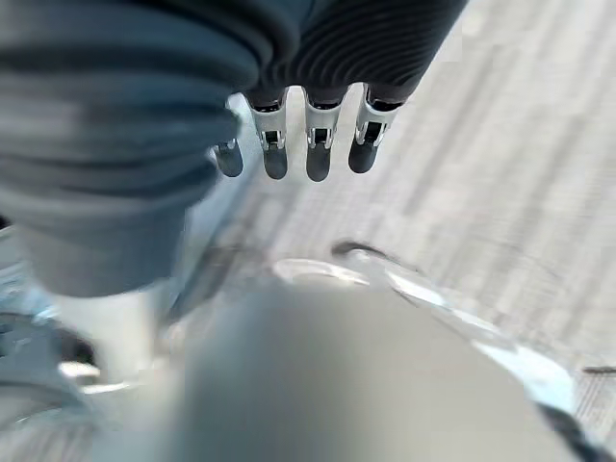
(1) What's the depth of point (146,375) in this frame?
1. 508 millimetres 2. 233 millimetres
Solution: 2
(2) Need depth of point (51,218) from the camera.
1. 53 millimetres 2. 78 millimetres
Solution: 1
(3) how far away is point (98,244) from the camera in this shot
1. 227 millimetres 2. 61 millimetres 3. 118 millimetres
Solution: 2
(4) Q: distance between point (258,194) and point (98,244)?
1. 1169 millimetres 2. 586 millimetres 3. 2332 millimetres
Solution: 2
(5) Depth of point (504,309) from the viewer?
1. 541 millimetres 2. 358 millimetres
Solution: 1
